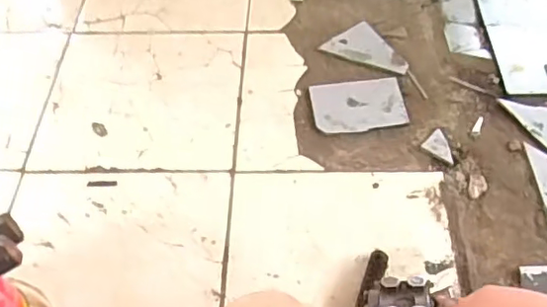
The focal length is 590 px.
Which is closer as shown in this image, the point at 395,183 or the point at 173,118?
the point at 395,183

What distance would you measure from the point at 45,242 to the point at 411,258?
63.0 cm

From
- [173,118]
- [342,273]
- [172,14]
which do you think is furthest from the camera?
[172,14]

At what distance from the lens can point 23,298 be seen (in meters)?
0.949

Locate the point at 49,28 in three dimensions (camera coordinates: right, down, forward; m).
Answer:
(-0.494, -0.278, 1.360)

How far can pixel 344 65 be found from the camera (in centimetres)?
123.4

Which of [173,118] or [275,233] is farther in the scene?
[173,118]

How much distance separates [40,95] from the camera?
1222mm

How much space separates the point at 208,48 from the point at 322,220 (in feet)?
1.559

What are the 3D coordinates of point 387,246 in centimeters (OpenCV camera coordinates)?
(19.7, 16.1, 99.9)

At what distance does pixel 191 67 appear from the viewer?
125.0 centimetres

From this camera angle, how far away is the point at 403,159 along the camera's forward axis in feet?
3.623

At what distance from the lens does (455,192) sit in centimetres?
104.1

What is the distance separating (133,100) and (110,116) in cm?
5.7

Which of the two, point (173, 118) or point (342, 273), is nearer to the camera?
point (342, 273)

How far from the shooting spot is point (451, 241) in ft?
3.253

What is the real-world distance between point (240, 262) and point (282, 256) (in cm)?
7.2

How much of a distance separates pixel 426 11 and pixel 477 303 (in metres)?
0.985

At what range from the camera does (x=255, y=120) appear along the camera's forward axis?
1166mm

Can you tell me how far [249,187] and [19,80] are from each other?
0.541m

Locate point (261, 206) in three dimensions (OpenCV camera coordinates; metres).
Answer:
(-0.020, 0.097, 1.060)

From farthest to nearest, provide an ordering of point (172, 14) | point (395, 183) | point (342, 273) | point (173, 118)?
point (172, 14)
point (173, 118)
point (395, 183)
point (342, 273)

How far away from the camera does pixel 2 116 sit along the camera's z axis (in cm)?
121.0
